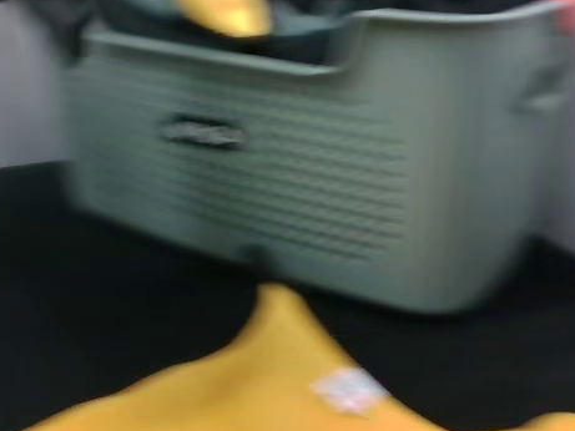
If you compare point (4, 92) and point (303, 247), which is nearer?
point (303, 247)

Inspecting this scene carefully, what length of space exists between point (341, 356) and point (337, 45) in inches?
6.92

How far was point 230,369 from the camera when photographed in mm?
409

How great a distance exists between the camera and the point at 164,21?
451 mm

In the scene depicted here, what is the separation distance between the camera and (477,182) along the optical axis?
468 mm

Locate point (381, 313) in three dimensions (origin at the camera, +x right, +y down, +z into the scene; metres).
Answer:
(0.061, 0.064, 0.497)

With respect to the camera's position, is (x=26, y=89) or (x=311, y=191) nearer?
(x=311, y=191)

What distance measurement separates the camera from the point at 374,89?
420 mm

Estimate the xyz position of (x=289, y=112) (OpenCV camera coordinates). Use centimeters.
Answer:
(0.2, -6.1, 44.6)

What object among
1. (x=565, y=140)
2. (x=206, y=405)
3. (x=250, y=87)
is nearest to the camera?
(x=206, y=405)

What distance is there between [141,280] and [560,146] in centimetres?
35.0

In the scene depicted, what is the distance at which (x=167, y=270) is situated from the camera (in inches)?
20.90

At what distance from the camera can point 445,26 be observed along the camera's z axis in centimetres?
40.6

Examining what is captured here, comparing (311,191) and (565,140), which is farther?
(565,140)

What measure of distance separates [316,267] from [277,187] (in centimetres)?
5.9

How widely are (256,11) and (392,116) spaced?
10.2 centimetres

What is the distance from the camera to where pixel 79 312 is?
0.470 meters

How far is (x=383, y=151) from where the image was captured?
1.435 feet

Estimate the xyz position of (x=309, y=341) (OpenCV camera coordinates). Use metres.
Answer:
(0.013, 0.073, 0.437)

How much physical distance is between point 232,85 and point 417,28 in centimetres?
11.6

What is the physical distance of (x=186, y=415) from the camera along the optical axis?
1.230 ft

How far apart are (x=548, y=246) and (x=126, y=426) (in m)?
0.378

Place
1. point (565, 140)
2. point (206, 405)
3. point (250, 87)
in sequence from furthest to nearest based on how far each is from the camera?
point (565, 140) > point (250, 87) > point (206, 405)
